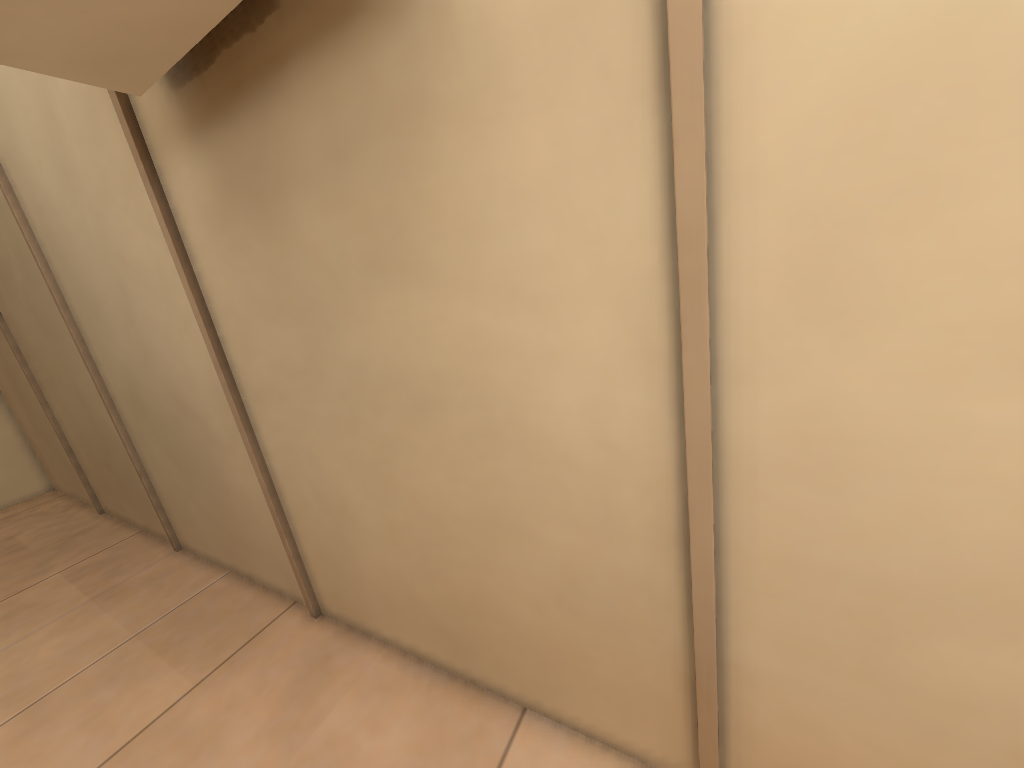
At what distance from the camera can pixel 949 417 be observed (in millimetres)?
306

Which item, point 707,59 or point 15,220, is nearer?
point 707,59

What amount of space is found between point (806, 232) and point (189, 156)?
889 mm

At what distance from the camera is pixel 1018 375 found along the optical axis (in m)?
0.281

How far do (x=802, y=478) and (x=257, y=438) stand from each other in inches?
38.27

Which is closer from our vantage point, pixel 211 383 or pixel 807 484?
pixel 807 484

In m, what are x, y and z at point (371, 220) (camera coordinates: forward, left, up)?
(0.515, 0.186, 0.216)

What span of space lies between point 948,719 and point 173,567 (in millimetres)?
1825

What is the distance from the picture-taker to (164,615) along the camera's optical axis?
108.6 cm

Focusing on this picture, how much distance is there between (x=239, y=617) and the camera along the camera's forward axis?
3.388 ft

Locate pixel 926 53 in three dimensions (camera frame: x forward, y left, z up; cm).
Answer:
(25.4, -27.0, 21.6)

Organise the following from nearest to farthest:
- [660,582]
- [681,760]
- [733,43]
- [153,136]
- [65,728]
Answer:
1. [733,43]
2. [660,582]
3. [681,760]
4. [153,136]
5. [65,728]

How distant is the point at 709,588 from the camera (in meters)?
0.432

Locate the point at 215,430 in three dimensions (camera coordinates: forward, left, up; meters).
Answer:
(0.950, 0.724, -0.113)

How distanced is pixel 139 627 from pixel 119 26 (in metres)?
1.354

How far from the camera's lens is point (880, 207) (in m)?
0.287

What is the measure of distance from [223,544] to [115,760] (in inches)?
20.32

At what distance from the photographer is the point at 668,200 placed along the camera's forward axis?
1.143 ft

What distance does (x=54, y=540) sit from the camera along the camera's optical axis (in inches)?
63.66

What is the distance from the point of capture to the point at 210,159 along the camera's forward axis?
631mm

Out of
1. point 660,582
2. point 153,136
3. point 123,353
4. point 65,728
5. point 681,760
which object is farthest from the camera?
point 123,353

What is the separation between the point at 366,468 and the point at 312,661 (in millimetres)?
530

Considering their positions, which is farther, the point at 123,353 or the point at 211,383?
the point at 123,353
